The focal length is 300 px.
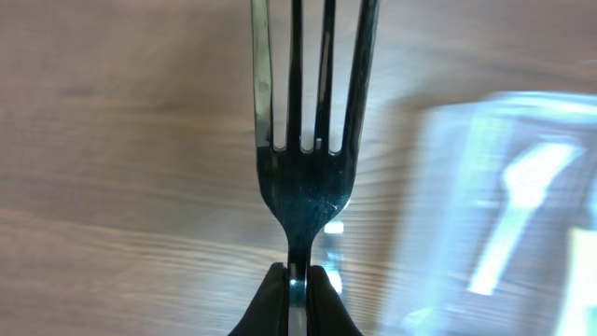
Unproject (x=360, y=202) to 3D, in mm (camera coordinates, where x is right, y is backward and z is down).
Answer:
(59, -295, 33)

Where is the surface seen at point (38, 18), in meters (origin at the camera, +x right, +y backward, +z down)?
(-0.208, -0.240, -0.120)

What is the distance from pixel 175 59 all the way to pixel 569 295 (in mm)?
464

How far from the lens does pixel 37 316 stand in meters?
0.297

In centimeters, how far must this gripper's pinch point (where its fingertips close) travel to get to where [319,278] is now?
1.6

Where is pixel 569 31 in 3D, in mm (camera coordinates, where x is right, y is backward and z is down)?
(243, -270, -123)

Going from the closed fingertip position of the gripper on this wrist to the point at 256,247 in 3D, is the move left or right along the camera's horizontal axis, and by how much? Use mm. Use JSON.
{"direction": "left", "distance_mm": 41}

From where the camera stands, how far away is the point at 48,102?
0.833 feet

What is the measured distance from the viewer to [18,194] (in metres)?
0.269

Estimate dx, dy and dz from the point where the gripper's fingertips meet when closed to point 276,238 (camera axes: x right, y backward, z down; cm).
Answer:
(-2.2, -20.1, 3.4)

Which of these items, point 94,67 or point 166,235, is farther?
point 166,235

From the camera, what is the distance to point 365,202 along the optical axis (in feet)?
0.968

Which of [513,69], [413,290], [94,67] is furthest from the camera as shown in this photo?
[413,290]

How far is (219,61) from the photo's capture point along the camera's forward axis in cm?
25.6

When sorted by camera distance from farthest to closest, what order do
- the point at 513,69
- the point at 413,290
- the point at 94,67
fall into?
the point at 413,290 → the point at 513,69 → the point at 94,67

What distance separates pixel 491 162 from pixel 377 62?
150mm

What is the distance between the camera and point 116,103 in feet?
0.847

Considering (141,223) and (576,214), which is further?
(576,214)

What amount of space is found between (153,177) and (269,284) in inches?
9.24

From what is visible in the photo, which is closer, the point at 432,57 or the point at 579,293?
the point at 432,57

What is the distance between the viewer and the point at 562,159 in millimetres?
296

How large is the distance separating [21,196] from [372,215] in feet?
1.065

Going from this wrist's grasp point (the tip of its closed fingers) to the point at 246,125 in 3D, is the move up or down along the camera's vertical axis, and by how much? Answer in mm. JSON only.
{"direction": "up", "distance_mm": 73}

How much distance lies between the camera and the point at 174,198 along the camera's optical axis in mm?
280

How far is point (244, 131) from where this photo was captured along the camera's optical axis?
271mm

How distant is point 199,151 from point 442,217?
0.244 metres

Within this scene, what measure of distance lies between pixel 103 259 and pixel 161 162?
0.374 ft
